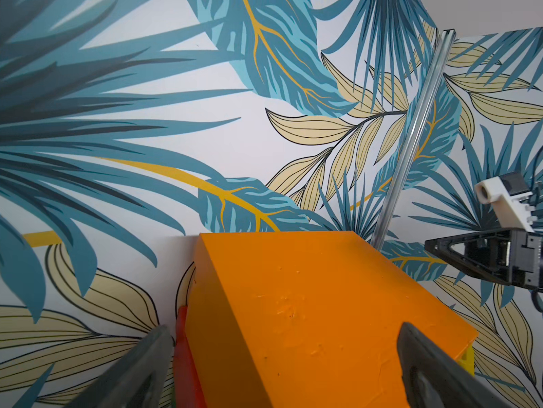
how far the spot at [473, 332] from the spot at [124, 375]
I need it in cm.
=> 42.4 cm
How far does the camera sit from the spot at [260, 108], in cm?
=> 38.2 cm
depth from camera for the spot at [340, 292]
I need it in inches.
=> 11.6 in
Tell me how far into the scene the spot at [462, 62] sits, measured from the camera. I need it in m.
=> 0.627 m
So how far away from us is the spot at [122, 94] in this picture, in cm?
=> 26.6 cm
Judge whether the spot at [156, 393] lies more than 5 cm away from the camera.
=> yes
